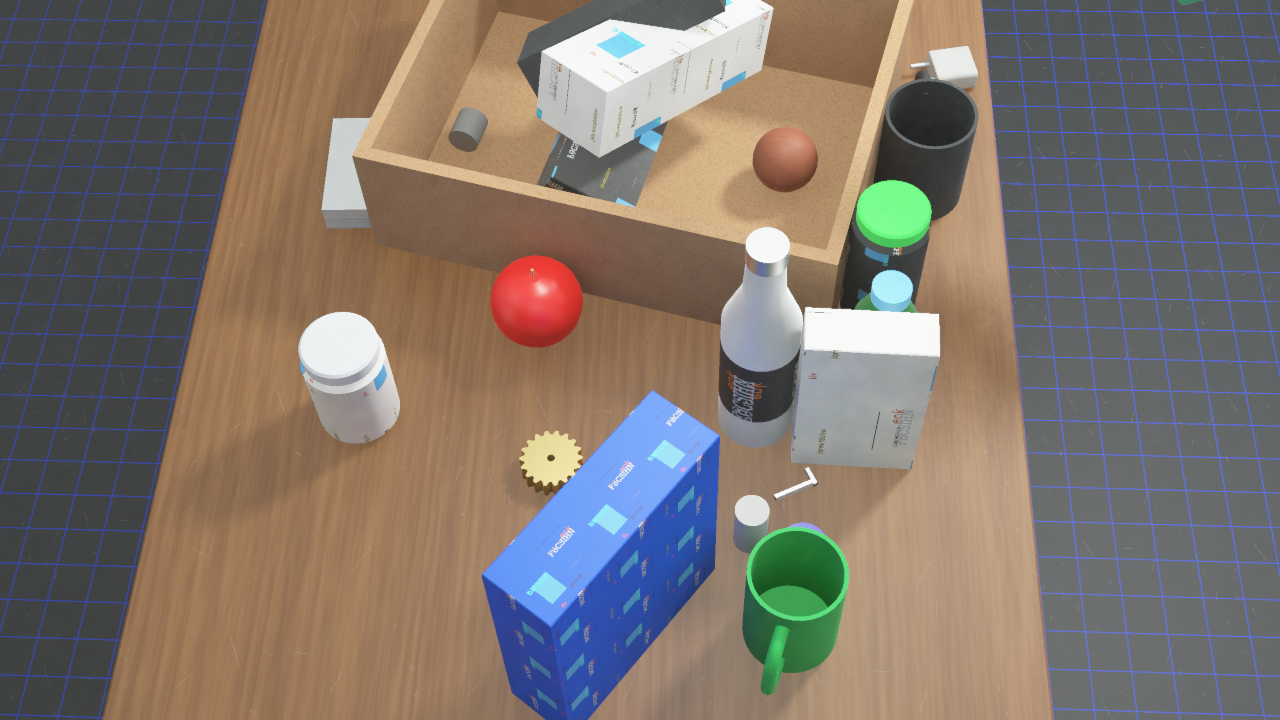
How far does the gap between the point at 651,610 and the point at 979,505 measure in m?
0.284

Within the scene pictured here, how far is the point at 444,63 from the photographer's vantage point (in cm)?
140.4

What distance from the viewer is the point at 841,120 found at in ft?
4.711

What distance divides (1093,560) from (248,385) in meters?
1.179

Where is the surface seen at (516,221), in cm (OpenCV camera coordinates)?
(-10.0, -11.2, 128.5)

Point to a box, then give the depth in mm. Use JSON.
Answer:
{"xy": [607, 561], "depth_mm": 984}

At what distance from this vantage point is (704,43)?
1.293m

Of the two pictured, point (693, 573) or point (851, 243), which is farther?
point (851, 243)

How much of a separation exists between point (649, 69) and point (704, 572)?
0.397 metres

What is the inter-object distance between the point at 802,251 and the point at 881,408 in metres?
0.138

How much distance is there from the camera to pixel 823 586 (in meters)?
1.168

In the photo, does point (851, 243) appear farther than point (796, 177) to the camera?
No

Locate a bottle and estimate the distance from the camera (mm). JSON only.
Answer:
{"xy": [760, 346], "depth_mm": 1140}

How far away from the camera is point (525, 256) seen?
1324mm

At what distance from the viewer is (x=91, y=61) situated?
252.5 cm

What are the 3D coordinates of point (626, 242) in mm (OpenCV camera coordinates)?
(-11, -94, 1264)

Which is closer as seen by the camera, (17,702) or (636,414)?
(636,414)

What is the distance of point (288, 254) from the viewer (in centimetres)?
137.4

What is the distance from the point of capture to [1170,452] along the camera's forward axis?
210.5 centimetres
